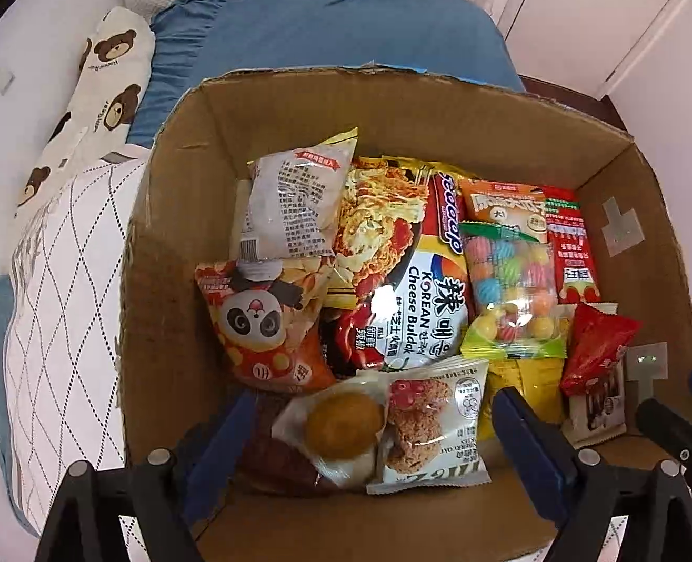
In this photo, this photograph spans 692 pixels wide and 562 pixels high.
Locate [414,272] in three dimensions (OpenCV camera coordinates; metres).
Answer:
(0.043, -0.005, 0.199)

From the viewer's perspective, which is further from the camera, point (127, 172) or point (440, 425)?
point (127, 172)

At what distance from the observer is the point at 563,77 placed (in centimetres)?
135.3

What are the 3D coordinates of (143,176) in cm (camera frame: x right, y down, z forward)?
(-10.0, -5.2, 12.9)

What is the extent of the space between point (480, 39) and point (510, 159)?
100.7 centimetres

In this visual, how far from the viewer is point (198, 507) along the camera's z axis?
62 millimetres

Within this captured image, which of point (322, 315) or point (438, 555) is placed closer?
point (438, 555)

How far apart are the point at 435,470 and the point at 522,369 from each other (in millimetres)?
86

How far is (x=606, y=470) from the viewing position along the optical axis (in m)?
0.051

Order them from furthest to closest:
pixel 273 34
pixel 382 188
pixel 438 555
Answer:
pixel 273 34 > pixel 382 188 > pixel 438 555

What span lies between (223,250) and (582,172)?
1.039 ft

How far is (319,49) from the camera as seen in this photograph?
79.3 centimetres

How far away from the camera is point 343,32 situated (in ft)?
2.664

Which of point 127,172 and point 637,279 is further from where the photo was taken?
point 127,172

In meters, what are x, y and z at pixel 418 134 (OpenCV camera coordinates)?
(0.049, -0.103, 0.205)

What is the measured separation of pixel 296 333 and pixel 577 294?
236 mm

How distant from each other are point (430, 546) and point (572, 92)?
7.704 ft

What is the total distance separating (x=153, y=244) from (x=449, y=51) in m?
1.044

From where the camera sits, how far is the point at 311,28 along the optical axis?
0.823 m

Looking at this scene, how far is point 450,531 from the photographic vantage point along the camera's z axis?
12.0 centimetres

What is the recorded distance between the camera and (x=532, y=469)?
70 millimetres

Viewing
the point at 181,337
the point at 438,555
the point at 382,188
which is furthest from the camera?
the point at 382,188

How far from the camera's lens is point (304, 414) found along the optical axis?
18.1 centimetres
